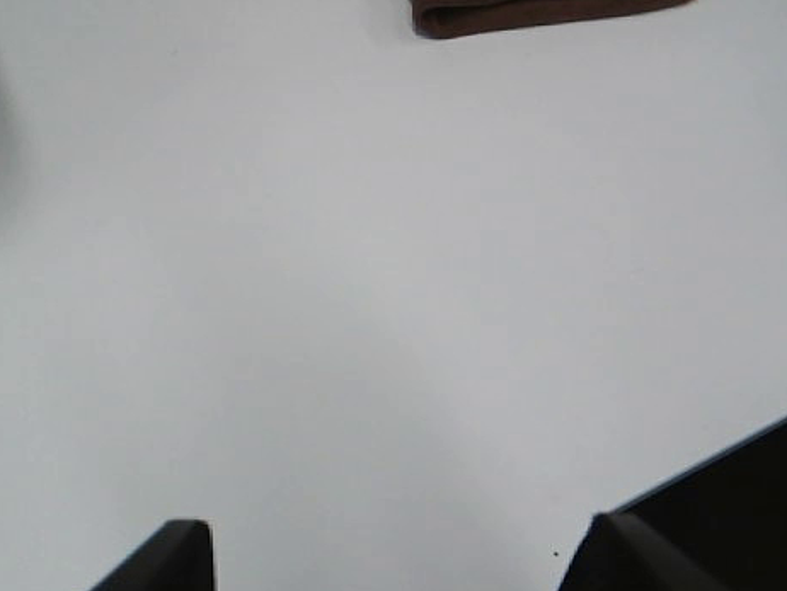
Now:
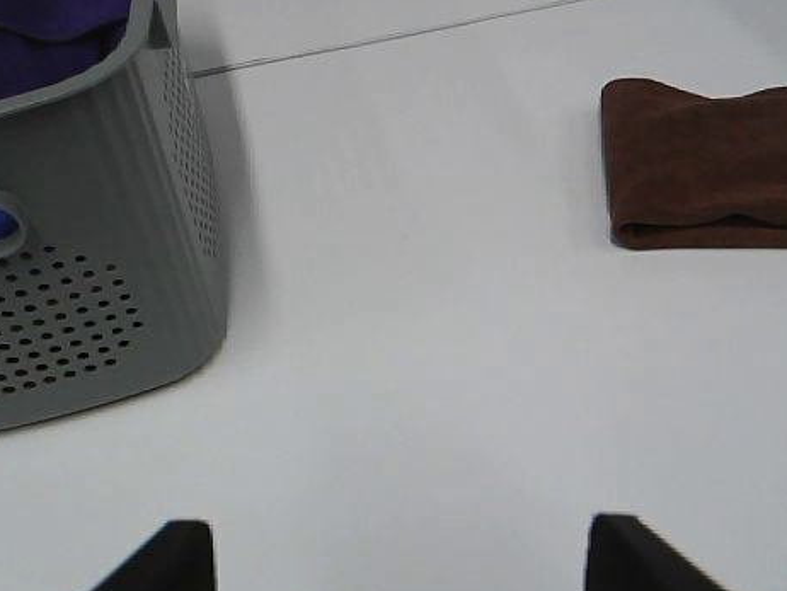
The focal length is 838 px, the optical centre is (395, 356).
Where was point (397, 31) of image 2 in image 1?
out of view
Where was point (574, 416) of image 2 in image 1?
[399, 245]
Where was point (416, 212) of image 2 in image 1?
[185, 18]
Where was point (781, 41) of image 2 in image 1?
out of view
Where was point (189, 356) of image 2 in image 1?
out of view
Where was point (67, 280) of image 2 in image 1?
out of view
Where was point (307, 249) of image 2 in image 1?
[59, 82]
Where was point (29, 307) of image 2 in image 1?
out of view
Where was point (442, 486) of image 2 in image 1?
[267, 347]
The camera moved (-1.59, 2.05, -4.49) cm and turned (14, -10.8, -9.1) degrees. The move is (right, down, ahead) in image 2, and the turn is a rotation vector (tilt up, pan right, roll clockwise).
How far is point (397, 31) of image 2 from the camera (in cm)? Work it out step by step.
Same point in image 1: out of view, so can't triangulate
Depth ≈ 72.0 cm
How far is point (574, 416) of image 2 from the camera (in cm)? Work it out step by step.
Same point in image 1: (399, 245)
Lens distortion: small
With the camera's turn undone = (399, 245) rotated by (-14, 10.8, 9.1) degrees = (560, 465)
Shift in y = 465 − 416 = 49 px
Pixels from centre = 465 − 356 = 109 px
Depth = (focal length × move down − pixels from centre × move ahead) / shift = (838 × 2.05 − 109 × (-4.49)) / 49 = (1717.9 − (-489.41)) / 49 = 2207.31 / 49 = 45.0 cm
